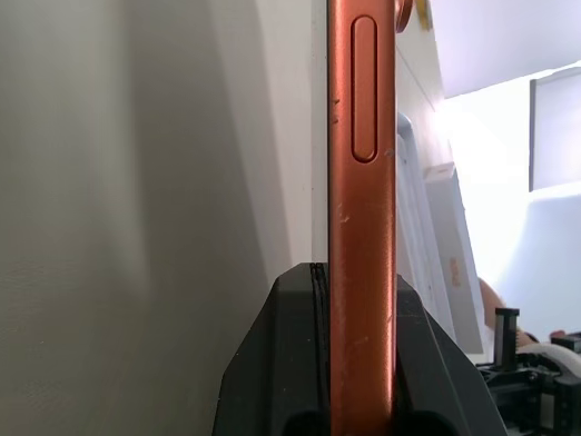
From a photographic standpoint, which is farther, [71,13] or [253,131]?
[253,131]

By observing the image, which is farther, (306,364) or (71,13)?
(71,13)

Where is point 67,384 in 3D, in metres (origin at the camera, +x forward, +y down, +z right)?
(0.074, 0.029, -0.038)

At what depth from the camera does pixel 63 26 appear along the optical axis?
0.086 meters

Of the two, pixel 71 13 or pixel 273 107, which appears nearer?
pixel 71 13

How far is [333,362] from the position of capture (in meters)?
0.059

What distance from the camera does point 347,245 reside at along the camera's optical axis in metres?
0.060

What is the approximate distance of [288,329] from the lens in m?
0.069

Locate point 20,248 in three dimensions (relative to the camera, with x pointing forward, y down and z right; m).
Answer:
(0.072, 0.005, -0.044)

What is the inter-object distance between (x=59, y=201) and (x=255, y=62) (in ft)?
0.300

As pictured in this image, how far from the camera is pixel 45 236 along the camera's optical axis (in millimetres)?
75

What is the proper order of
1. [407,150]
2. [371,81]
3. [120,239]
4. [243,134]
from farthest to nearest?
[407,150] > [243,134] > [120,239] > [371,81]

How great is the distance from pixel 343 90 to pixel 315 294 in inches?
1.35

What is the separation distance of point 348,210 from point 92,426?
0.059 meters

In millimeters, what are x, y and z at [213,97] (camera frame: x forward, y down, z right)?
(124, -33, -21)

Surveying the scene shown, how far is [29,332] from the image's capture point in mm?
71

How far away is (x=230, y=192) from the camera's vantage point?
0.122 m

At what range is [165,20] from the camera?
0.112m

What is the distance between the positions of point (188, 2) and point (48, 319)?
9.0 centimetres

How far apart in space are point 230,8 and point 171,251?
0.086 m

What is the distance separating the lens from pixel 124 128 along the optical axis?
9.4 centimetres

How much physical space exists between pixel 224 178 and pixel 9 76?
55mm

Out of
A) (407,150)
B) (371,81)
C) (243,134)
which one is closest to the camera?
(371,81)
